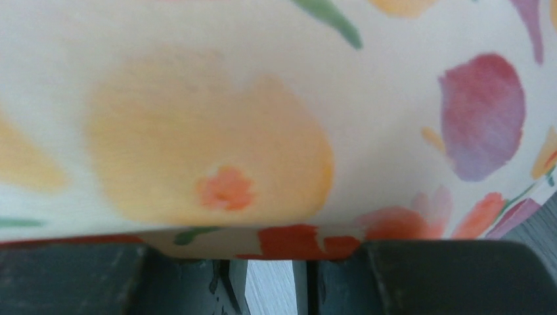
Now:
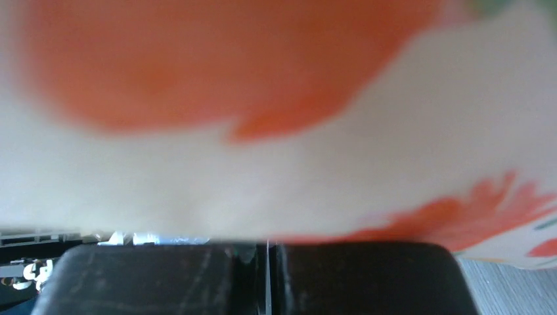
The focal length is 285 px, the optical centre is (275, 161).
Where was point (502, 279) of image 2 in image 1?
hidden
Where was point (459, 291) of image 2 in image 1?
on the gripper
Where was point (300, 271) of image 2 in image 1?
on the gripper
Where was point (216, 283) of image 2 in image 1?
on the gripper
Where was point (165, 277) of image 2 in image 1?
on the gripper
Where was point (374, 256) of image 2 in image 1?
on the gripper
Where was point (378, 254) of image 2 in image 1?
on the gripper
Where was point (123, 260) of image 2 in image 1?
on the gripper
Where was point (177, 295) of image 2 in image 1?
on the gripper
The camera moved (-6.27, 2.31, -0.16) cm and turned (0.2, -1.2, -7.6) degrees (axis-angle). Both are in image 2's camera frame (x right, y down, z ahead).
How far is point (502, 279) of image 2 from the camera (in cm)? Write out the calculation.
In image 1: hidden, so can't triangulate
Depth ≈ 19.1 cm
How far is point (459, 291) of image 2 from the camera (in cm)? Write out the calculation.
In image 1: it moves with the camera, so can't triangulate
Depth ≈ 3.3 cm
